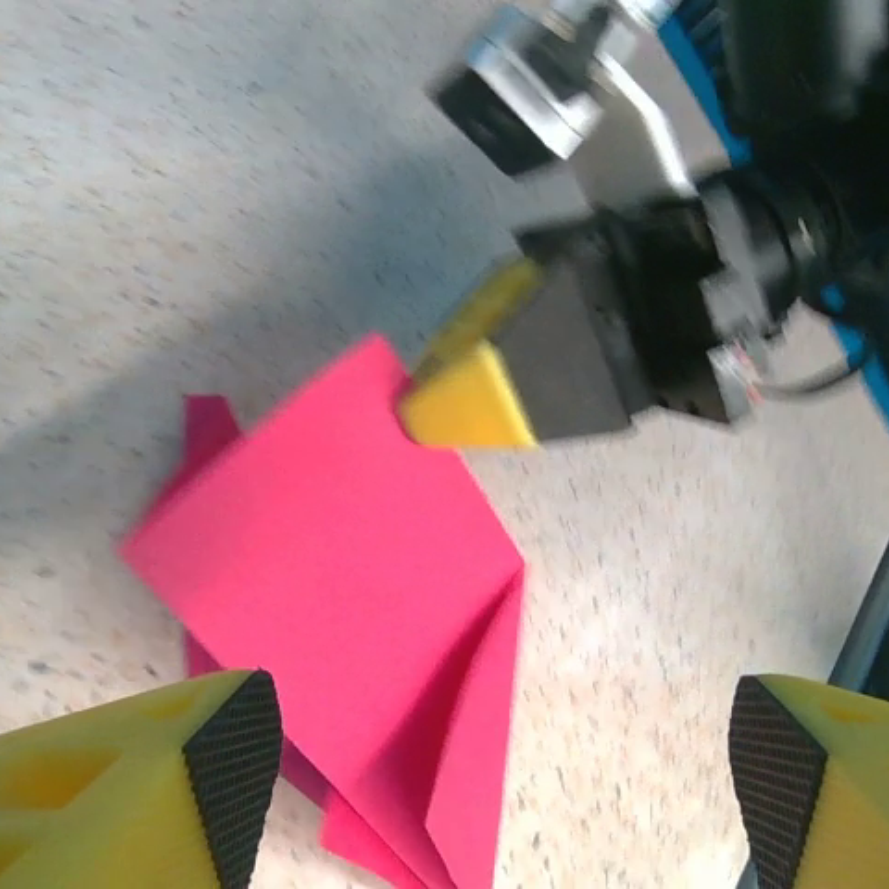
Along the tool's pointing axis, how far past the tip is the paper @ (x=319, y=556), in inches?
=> Roughly 3.8 in ahead of the tips.
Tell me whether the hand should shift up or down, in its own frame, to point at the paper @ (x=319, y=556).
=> It's down in the gripper's frame.
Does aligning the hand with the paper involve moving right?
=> No.
